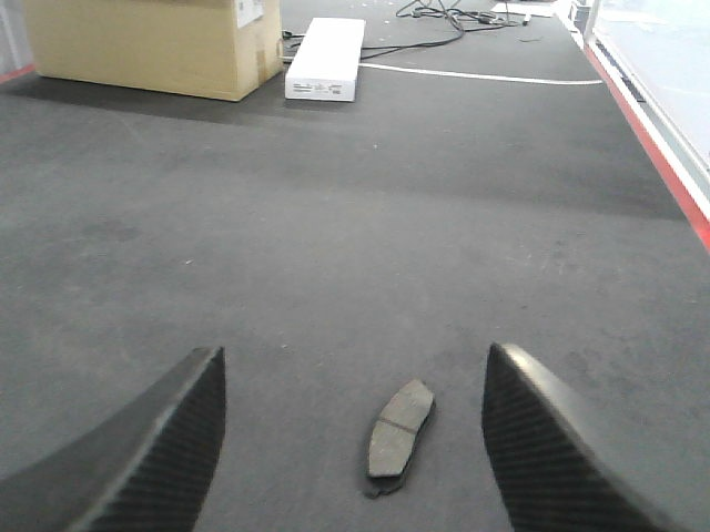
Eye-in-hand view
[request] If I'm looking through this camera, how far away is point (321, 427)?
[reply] 17.3 in
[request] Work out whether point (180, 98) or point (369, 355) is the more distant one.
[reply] point (180, 98)
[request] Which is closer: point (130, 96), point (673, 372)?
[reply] point (673, 372)
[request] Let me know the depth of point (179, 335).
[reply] 20.6 in
